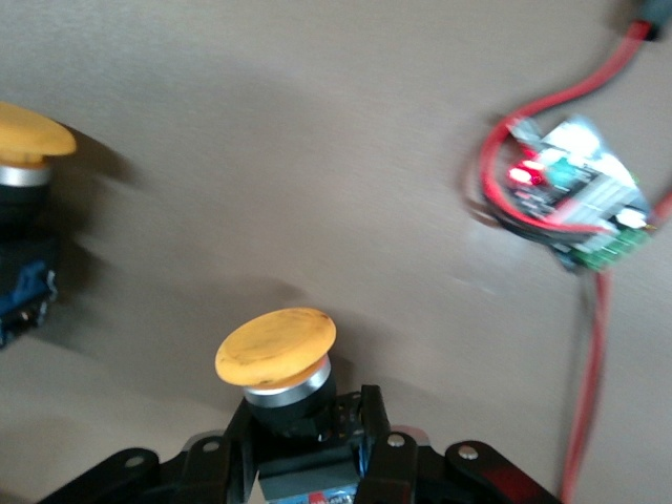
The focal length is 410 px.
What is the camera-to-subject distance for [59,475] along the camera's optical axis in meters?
0.172

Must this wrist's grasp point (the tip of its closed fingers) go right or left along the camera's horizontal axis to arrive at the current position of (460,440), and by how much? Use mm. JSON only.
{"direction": "right", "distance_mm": 64}

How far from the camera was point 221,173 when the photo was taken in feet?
0.477

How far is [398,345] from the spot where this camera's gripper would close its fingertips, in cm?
4.3

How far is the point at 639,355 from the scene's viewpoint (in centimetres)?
17.2

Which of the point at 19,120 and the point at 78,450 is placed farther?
the point at 78,450

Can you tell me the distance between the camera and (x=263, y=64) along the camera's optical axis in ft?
0.449

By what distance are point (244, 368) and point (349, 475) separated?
0.050 m

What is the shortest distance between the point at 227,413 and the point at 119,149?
111mm

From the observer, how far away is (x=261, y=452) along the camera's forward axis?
131 millimetres

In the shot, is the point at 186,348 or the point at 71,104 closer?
the point at 71,104

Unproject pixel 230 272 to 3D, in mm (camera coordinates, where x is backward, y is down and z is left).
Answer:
(-155, 6, 41)

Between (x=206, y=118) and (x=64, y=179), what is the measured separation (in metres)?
0.056

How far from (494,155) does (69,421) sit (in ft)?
0.649

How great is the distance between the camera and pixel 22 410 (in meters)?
0.164

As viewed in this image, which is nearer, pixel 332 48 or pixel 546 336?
pixel 332 48

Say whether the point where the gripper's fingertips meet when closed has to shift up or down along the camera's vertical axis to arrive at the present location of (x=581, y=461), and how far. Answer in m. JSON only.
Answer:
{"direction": "down", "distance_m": 0.031}

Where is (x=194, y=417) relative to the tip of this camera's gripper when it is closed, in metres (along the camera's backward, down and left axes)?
(-0.005, 0.005, 0.050)

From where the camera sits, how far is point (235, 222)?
150 millimetres

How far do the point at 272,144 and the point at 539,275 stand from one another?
0.376 ft

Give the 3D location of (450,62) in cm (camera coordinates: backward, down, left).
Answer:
(-13.9, -6.7, -3.9)

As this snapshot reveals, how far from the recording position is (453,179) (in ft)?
0.491

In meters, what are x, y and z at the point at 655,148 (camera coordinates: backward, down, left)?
(-0.150, -0.040, -0.118)

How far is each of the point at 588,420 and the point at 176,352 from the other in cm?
18.0

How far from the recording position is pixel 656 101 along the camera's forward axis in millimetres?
146
